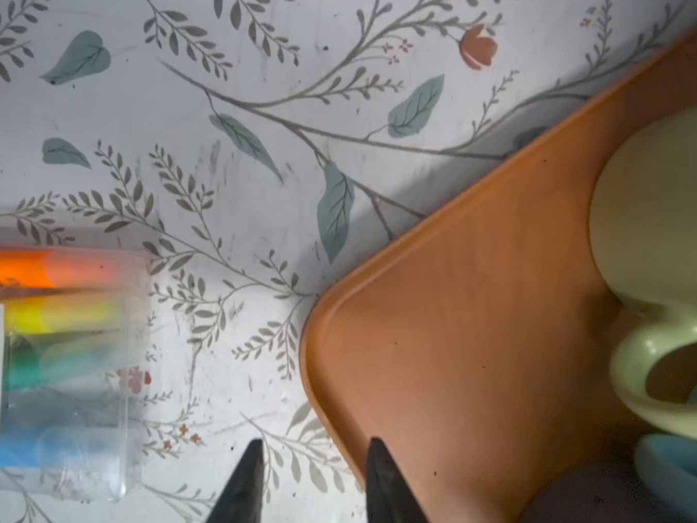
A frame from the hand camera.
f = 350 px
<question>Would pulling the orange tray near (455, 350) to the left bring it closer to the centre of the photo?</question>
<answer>yes</answer>
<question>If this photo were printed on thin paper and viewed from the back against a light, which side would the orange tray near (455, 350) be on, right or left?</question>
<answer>left</answer>
